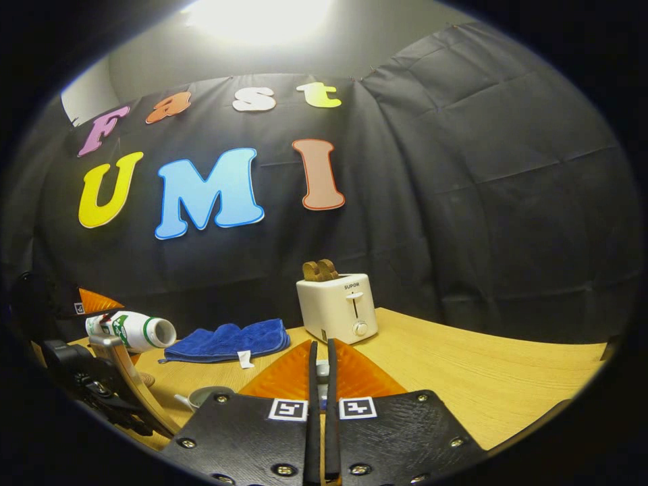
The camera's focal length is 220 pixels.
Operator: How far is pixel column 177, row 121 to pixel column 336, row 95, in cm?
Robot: 72.2 cm
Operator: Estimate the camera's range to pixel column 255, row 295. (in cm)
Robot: 55.9 cm
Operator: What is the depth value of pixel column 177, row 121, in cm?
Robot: 56.8 cm
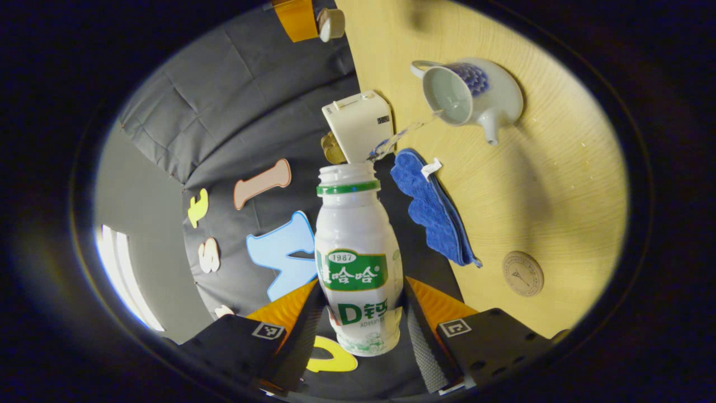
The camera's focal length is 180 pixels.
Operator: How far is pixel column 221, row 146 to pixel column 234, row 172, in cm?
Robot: 22.2 cm
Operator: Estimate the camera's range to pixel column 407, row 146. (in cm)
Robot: 44.4 cm
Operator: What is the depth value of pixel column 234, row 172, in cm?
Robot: 67.8 cm
